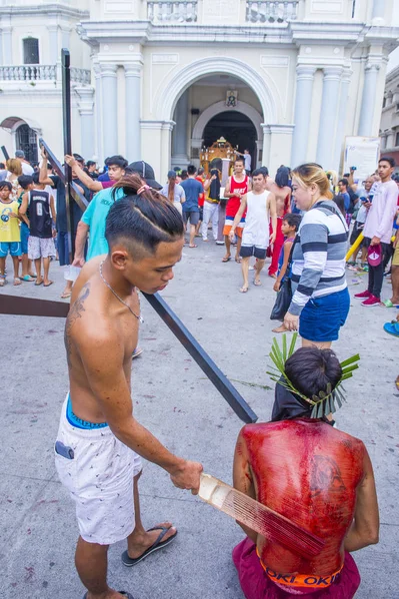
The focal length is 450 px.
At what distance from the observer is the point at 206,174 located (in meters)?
17.1

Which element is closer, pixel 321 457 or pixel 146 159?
pixel 321 457

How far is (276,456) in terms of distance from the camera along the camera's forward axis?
1.49 meters

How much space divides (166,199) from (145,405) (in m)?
2.24

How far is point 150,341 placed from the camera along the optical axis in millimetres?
4641

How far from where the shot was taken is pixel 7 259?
8.32 metres

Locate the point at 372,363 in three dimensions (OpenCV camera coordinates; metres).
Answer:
(1.68, 0.63, 4.32)

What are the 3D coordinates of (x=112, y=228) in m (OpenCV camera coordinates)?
(-0.28, -0.23, 1.42)

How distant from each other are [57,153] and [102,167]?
5495mm

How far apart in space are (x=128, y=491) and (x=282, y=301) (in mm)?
2558

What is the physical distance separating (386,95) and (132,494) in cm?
3726

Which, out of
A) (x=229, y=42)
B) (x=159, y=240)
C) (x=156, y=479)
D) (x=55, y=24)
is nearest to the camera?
(x=159, y=240)

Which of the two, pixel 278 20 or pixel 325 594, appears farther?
pixel 278 20

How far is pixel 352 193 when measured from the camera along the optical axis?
11125mm

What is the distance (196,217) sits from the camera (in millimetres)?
9812

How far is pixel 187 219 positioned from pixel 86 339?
9211 millimetres

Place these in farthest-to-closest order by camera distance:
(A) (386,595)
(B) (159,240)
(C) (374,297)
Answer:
(C) (374,297)
(A) (386,595)
(B) (159,240)

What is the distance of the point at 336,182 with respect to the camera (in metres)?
12.5

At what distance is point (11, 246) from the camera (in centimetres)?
657

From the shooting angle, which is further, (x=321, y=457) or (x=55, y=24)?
(x=55, y=24)

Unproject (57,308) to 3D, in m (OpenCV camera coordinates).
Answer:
(-0.71, 0.05, 2.23)

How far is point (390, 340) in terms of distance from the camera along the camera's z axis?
16.1ft

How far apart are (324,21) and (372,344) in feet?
37.1
